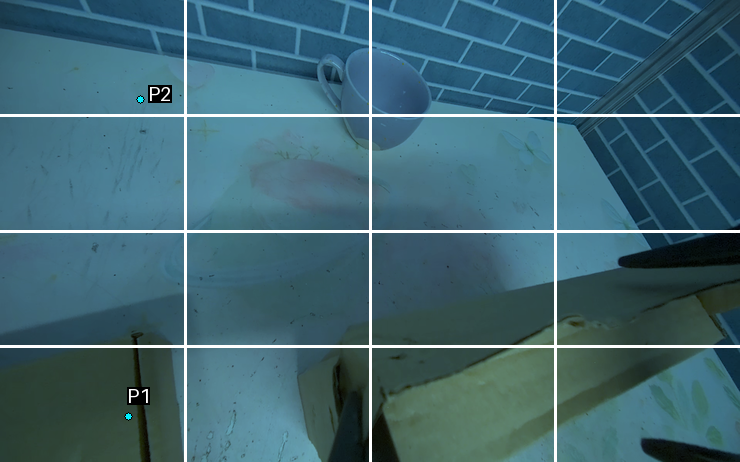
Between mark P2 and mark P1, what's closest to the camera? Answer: mark P1
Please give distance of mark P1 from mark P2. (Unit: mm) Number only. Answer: 325
